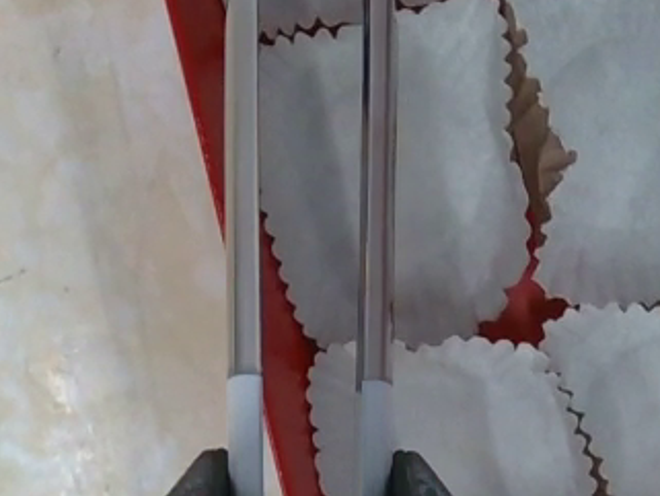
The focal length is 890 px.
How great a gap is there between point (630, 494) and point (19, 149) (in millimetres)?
202

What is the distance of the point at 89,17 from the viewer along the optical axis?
262 mm

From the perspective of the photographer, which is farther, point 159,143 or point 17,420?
point 17,420

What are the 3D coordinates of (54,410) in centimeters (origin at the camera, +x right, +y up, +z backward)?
(-8.7, -5.2, -27.9)

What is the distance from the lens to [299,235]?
0.787ft

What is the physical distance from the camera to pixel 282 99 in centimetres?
24.2

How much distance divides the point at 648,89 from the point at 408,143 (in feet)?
0.205

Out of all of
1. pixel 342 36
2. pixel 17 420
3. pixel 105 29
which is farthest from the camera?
pixel 17 420

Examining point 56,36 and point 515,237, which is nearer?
point 515,237

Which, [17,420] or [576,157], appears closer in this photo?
[576,157]

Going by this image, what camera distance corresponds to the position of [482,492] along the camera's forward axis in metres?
0.246

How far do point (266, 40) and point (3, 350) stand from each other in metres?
0.129

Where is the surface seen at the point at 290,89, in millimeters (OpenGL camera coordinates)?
(-10, 41, -242)

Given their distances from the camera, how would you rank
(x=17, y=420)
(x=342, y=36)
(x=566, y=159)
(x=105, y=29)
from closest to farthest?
(x=566, y=159) < (x=342, y=36) < (x=105, y=29) < (x=17, y=420)

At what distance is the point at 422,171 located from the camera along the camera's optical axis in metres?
0.244

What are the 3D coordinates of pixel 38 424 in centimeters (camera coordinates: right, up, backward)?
(-9.3, -5.7, -28.1)

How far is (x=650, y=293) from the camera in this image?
23.4 cm

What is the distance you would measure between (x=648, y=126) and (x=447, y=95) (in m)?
0.052

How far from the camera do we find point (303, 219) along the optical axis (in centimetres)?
24.1

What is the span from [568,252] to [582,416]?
0.044 meters

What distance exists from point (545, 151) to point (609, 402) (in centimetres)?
7.1

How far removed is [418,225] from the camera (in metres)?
0.245

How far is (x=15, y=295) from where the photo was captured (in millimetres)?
277
